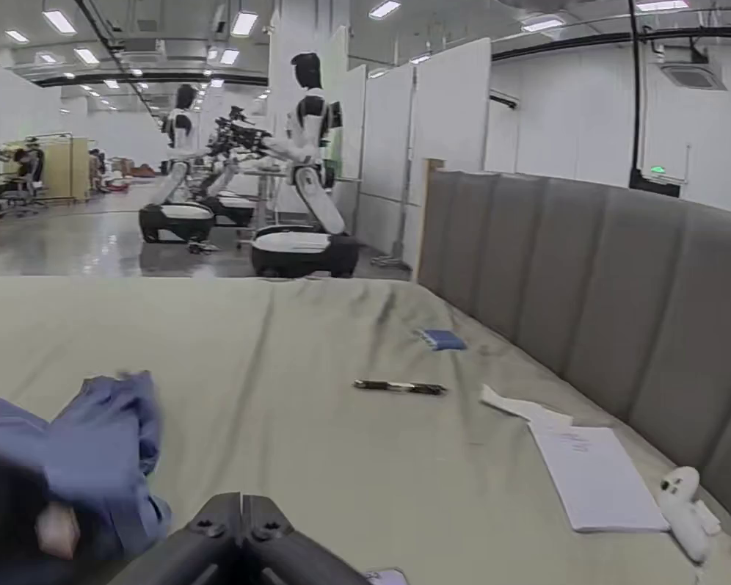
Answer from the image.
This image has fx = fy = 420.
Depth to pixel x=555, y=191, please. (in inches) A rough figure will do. About 31in.
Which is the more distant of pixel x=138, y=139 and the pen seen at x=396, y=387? Pixel x=138, y=139.
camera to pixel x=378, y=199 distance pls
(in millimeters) About 4059mm.
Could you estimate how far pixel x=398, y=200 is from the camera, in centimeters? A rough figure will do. About 371cm.
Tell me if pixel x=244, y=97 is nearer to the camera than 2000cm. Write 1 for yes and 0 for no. 1
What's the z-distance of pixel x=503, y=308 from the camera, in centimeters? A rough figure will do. About 92cm.
